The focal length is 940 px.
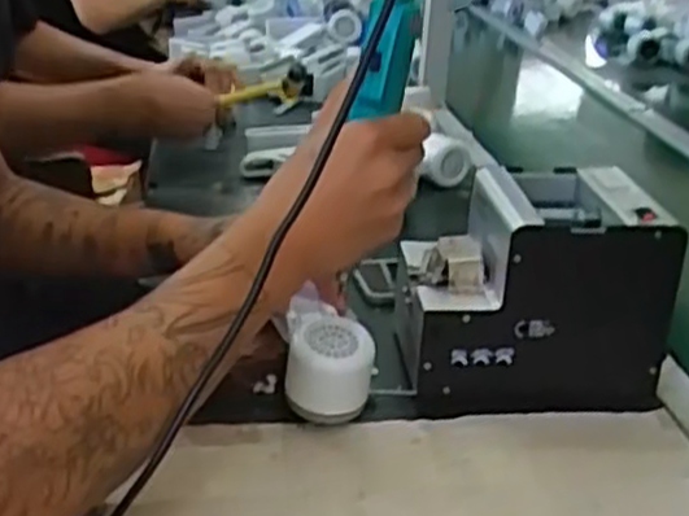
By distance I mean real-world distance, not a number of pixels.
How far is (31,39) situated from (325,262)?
2.719 feet

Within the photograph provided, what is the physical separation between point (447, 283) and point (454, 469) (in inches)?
5.67

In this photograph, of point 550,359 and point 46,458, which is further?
point 550,359

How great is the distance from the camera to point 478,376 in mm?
676

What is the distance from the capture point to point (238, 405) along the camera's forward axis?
67.1 cm

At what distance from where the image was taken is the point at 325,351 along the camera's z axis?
2.057ft

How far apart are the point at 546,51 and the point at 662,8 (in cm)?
27.4

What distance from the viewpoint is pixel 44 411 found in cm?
45.6

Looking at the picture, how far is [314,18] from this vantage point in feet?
4.645

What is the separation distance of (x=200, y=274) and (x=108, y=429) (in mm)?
107

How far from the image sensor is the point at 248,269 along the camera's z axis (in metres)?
0.550

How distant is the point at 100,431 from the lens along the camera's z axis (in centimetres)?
47.0

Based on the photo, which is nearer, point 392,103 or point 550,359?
point 392,103

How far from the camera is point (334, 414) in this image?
2.099ft

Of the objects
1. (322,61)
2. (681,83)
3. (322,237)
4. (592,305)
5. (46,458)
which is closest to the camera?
(46,458)

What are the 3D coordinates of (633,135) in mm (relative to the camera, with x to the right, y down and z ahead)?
(833, -353, 2720)

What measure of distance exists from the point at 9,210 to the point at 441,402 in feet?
1.360

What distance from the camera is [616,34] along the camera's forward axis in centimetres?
193.8

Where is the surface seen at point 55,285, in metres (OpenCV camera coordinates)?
(-0.348, 0.034, 1.127)

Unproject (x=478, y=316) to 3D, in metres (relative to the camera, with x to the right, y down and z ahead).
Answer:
(0.093, 0.041, 0.657)

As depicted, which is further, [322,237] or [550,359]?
[550,359]

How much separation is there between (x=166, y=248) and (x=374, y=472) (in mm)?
266

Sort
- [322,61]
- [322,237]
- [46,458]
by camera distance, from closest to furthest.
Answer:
[46,458] → [322,237] → [322,61]
